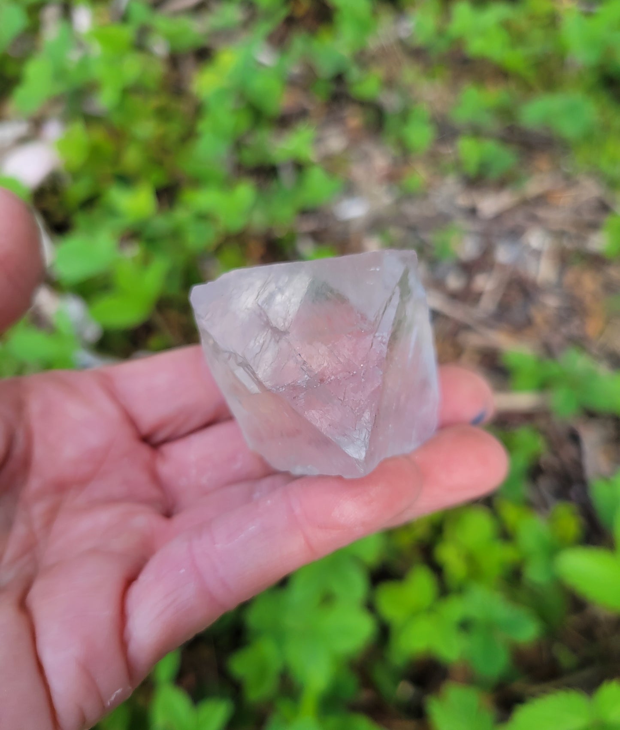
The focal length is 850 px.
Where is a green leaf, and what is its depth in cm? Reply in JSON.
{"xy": [561, 114], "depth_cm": 45.3}
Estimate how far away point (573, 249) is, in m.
0.456
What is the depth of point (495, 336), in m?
0.433
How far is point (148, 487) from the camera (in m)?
0.318
